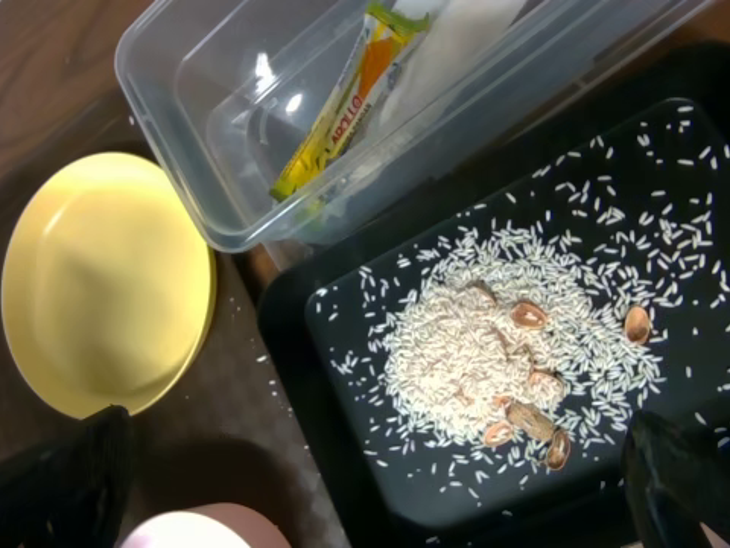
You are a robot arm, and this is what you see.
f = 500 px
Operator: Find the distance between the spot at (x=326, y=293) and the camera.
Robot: 0.307 m
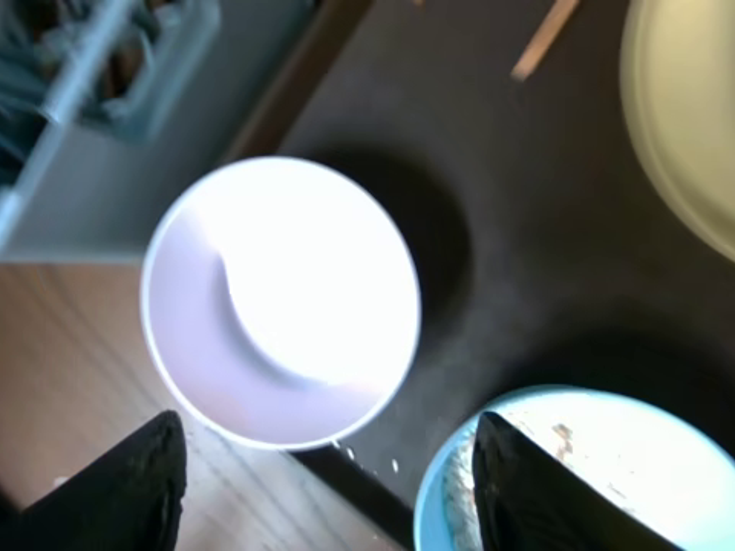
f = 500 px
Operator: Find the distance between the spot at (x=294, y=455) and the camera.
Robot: 0.253 m
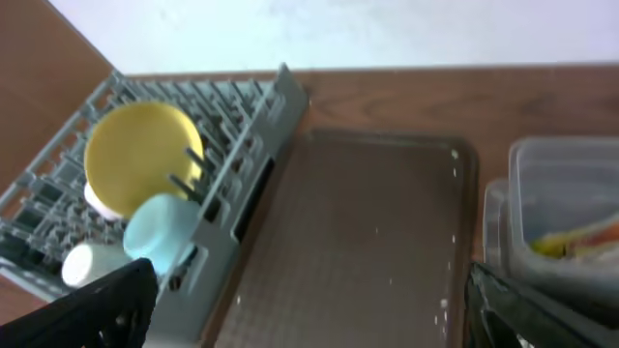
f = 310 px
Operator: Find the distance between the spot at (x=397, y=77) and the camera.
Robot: 0.568 m
